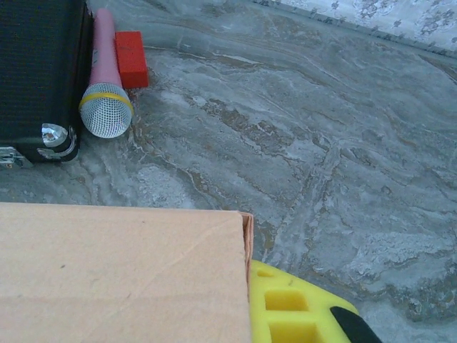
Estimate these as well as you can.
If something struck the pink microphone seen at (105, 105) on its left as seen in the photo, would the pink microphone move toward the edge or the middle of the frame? The middle
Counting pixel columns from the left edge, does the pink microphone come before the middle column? Yes
